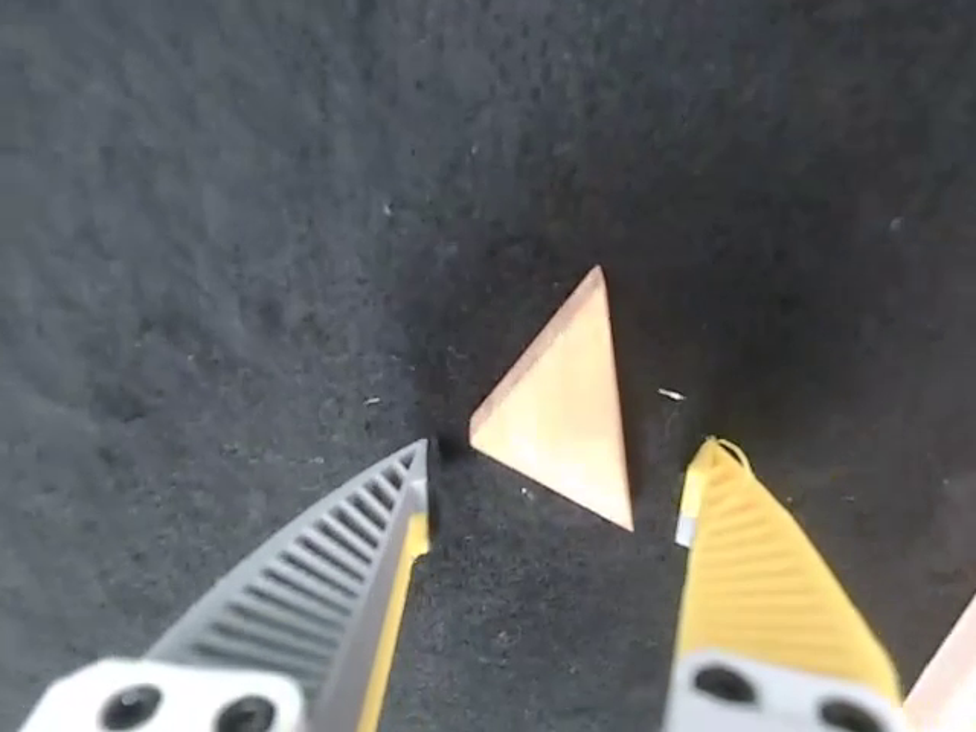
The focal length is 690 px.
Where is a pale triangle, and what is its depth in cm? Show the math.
Position in the image: (565, 403)
Edge pixels: (473, 414), (617, 398)
Size in the image = sqrt((617 - 473)^2 + (414 - 398)^2) = 145 px
Actual size ≈ 2.3 cm
Distance = focal length * actual size / size in the image = 690 * 2.3 / 145 = 10.9 cm
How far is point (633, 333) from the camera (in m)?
0.108
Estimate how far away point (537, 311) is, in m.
0.106
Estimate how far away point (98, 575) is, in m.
0.134
